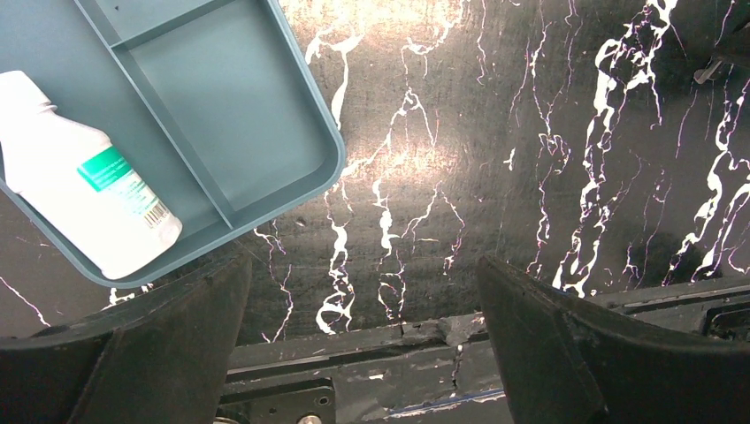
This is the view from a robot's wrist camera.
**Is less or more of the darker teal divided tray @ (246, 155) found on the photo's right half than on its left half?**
less

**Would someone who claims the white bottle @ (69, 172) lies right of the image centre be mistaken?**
yes

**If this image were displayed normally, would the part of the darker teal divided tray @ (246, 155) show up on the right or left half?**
left

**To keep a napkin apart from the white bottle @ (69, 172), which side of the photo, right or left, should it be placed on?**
right

